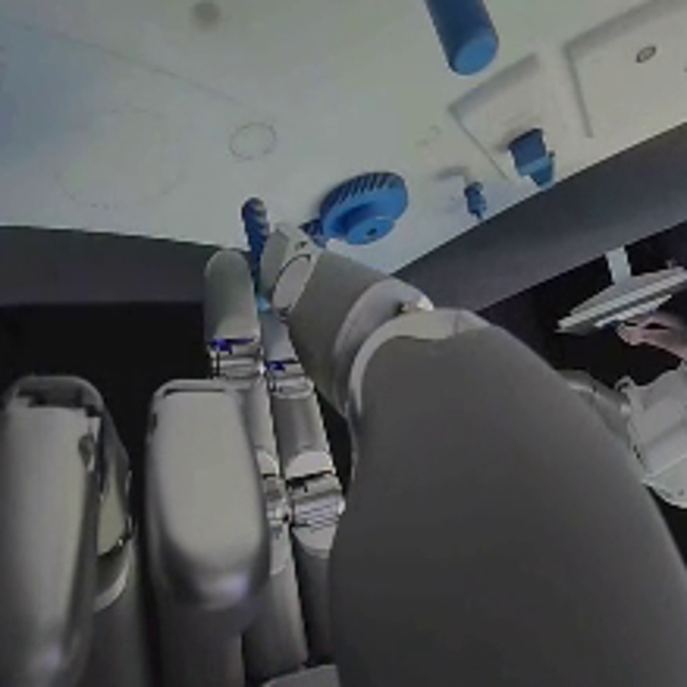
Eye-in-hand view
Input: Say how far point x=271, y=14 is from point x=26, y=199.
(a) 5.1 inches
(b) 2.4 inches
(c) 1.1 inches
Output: a
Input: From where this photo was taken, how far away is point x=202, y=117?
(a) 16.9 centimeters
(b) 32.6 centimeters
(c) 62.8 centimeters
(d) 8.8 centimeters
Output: a
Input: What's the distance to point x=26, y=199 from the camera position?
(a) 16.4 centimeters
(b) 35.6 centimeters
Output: a
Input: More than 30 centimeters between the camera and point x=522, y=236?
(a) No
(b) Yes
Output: b
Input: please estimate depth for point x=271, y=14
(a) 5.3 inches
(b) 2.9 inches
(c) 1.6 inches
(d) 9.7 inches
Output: a
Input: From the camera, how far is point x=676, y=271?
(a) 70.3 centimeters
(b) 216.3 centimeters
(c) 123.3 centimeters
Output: c
